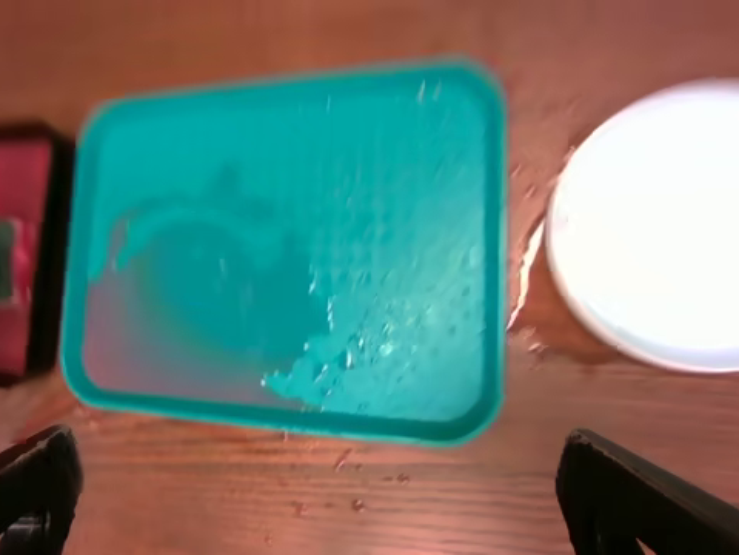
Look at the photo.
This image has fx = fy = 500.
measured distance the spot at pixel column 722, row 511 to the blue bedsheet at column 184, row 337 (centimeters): no blue bedsheet in view
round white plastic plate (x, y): column 692, row 232
